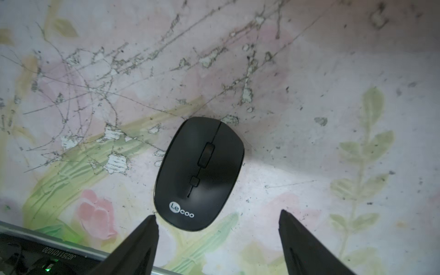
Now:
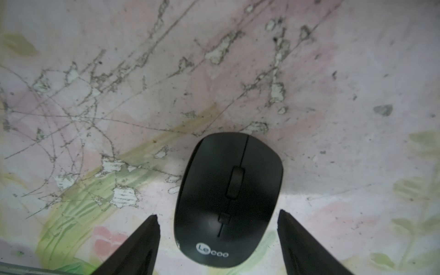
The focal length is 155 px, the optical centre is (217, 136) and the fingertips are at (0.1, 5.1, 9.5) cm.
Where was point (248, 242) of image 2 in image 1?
[211, 207]
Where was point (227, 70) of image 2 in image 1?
[213, 73]
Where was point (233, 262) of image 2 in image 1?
[196, 227]
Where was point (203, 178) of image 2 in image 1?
[183, 149]
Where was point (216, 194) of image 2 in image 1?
[190, 163]
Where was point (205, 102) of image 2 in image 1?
[194, 93]
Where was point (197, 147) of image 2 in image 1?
[181, 126]
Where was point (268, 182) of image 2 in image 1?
[232, 160]
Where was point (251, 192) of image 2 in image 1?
[217, 165]
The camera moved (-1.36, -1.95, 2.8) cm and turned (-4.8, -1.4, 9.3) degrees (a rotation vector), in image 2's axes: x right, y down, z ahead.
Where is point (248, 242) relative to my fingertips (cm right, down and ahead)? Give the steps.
Match in image 1: (211, 207)
Lens distortion: small
Without the rotation = (211, 207) rotated by (4.8, 1.4, -9.3) degrees = (225, 192)
Disparity in y = 192 - 242 = -50 px
Pixels from centre = 192 - 136 = 56 px
Depth = (focal length · move down - pixels from centre · move ahead) / disparity = (155 · (-1.95) - 56 · 2.8) / (-50) = (-302.25 - 156.8) / (-50) = -459.05 / (-50) = 9.2 cm
Right of the camera ≈ 1.9 cm
Down from the camera ≈ 5.9 cm
Offset = (right, down, depth) - fingertips = (1.9, 5.9, 9.2) - (0.1, 5.1, 9.5) = (1.8, 0.8, -0.3) cm
If I closed now, would that point be between the fingertips? yes
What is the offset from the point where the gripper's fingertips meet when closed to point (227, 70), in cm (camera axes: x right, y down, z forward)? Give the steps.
Match in image 1: (213, 73)
Lens distortion: small
Without the rotation = (213, 73) rotated by (4.8, 1.4, -9.3) degrees = (205, 59)
Disparity in x = 205 - 227 = -22 px
Pixels from centre = 205 - 217 = -12 px
Depth = (focal length · move right - pixels from centre · move ahead) / disparity = (155 · (-1.36) - (-12) · 2.8) / (-22) = (-210.8 - (-33.6)) / (-22) = -177.2 / (-22) = 8.1 cm
Right of the camera ≈ 0.5 cm
Down from the camera ≈ -3.2 cm
Offset = (right, down, depth) - fingertips = (0.5, -3.2, 8.1) - (0.1, 5.1, 9.5) = (0.4, -8.3, -1.4) cm
If I closed now, would that point be between the fingertips? no
